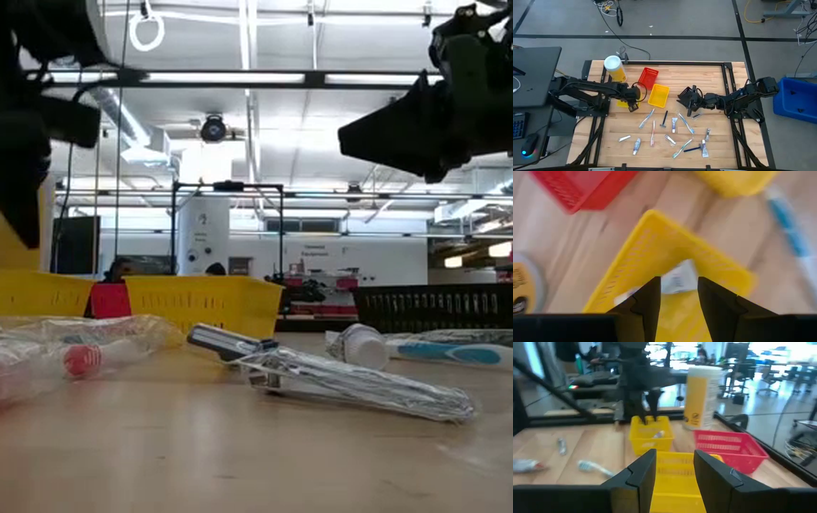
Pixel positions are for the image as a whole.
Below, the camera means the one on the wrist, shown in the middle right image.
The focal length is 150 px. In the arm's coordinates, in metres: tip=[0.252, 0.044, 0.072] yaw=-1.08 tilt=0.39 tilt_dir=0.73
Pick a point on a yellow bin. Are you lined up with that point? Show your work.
Yellow bin: at (655, 242)
Going straight down, the gripper lands at: (680, 278)
Offset right in the picture ≈ -0.030 m
Offset up in the picture ≈ 0.040 m
Picture right, in the arm's axes = (cos(yaw), sin(yaw)) = (cos(-1.08), sin(-1.08)) = (0.471, -0.882)
Picture up, in the arm's axes = (-sin(yaw), cos(yaw)) = (0.882, 0.471)
Move = offset right × picture right + offset up × picture up = -0.030 × (0.471, -0.882) + 0.040 × (0.882, 0.471) = (0.021, 0.045) m
New position = tip + move = (0.252, 0.044) + (0.021, 0.045) = (0.273, 0.089) m
Length of the move = √(0.021² + 0.045²) = 0.050 m
Lined up (within 0.02 m)? 0.050 ≥ 0.02, so no
